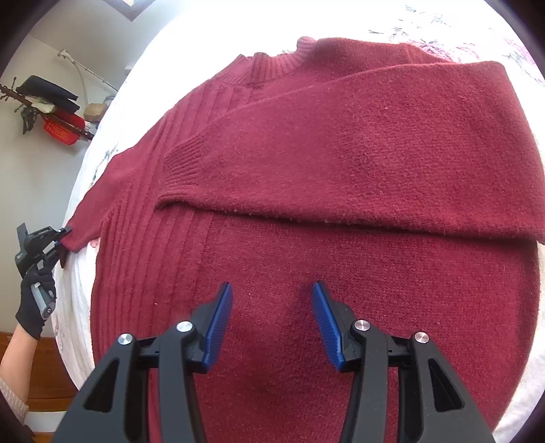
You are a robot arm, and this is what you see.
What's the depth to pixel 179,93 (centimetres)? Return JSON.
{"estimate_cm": 29.8}

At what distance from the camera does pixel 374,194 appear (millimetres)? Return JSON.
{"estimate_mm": 119}

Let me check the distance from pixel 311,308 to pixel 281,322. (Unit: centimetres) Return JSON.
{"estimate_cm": 2.0}

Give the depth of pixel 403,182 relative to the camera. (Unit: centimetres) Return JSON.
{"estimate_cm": 11.1}

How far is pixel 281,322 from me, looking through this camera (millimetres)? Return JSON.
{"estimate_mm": 120}

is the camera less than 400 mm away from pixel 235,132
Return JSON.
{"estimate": true}

